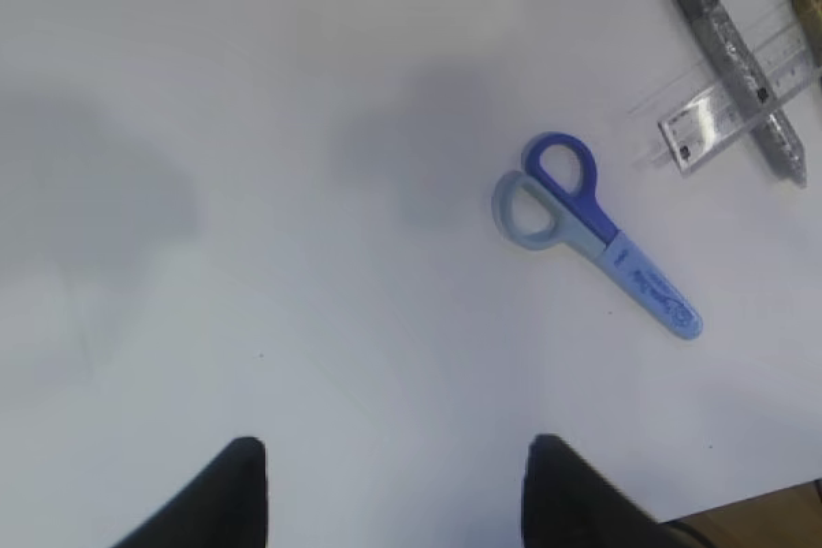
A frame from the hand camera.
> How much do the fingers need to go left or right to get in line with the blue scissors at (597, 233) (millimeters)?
Something like 84mm to the right.
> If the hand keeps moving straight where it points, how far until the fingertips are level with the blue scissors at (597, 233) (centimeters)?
Still 17.0cm.
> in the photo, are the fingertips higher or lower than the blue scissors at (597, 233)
In the photo, the fingertips appear lower than the blue scissors at (597, 233).
